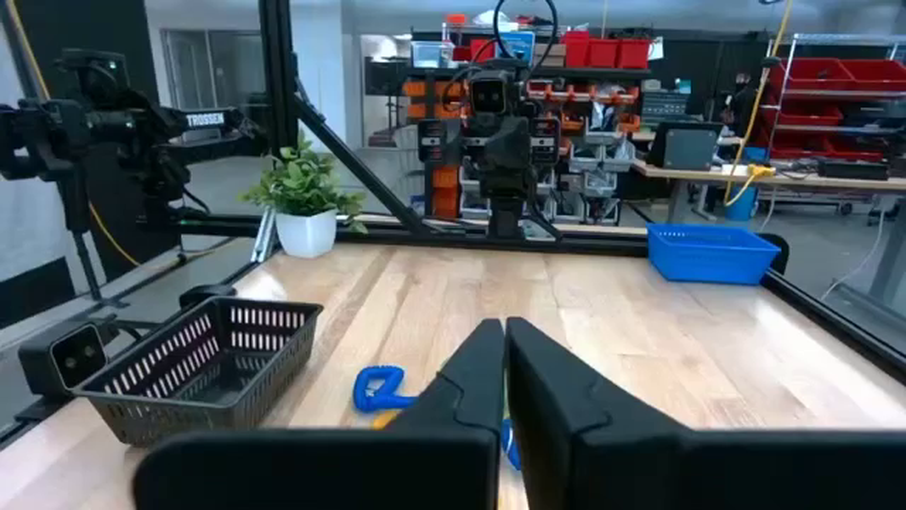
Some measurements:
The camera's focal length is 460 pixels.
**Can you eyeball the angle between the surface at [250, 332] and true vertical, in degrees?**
13°.

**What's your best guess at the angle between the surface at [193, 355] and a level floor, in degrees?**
76°.

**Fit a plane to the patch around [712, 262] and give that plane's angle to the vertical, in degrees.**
4°.

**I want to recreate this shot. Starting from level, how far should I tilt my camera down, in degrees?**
20°.

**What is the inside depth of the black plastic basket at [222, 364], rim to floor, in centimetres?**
5.1 cm.

